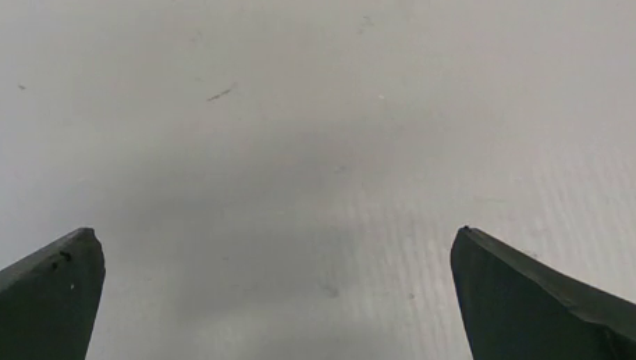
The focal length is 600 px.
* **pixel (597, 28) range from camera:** 25.5 cm.
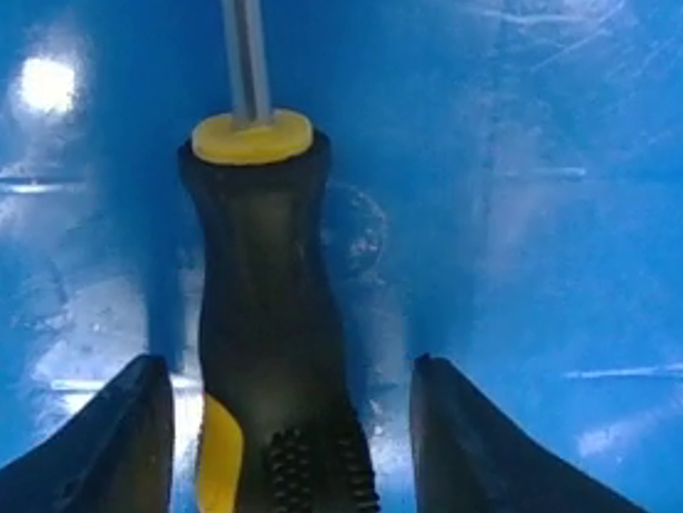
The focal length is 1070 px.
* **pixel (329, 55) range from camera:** 13.6 cm.
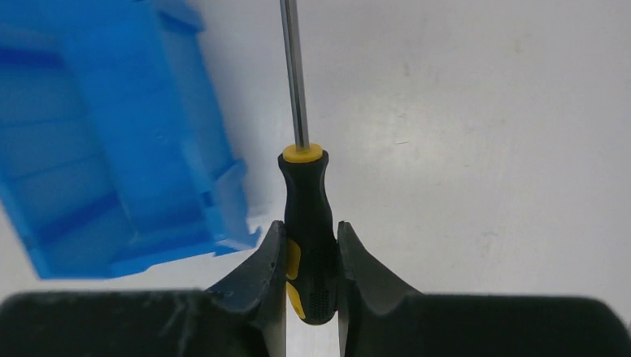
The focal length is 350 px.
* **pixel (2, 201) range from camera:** 25.6 cm.
